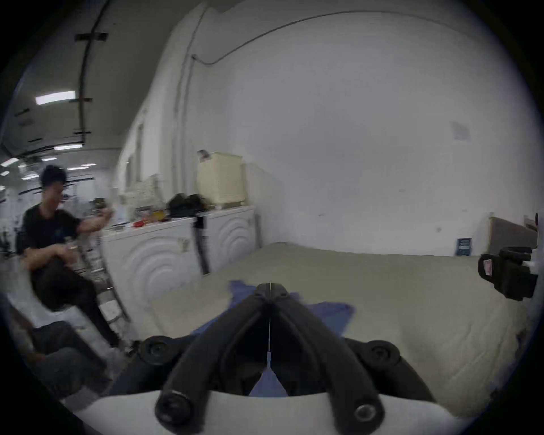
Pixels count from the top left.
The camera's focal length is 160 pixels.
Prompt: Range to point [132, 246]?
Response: Around 58.6 centimeters.

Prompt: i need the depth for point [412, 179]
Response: Point [412, 179] sits about 84.7 centimeters away.

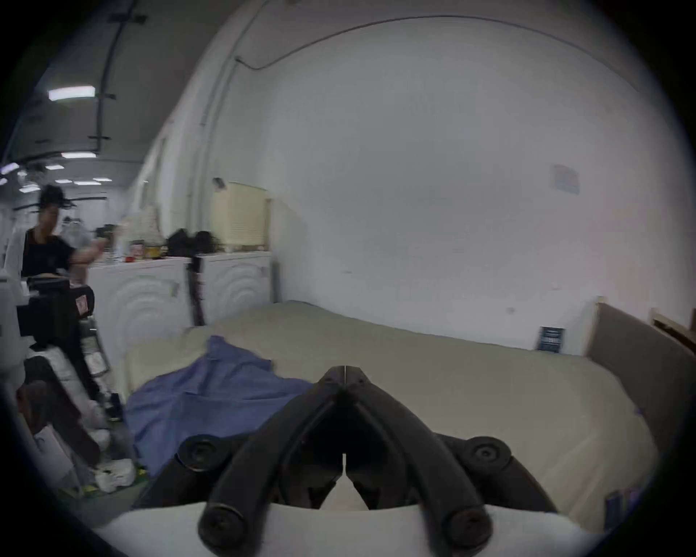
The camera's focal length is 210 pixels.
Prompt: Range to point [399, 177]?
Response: Around 107.7 centimeters.

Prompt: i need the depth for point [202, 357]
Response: Point [202, 357] sits about 59.7 centimeters away.

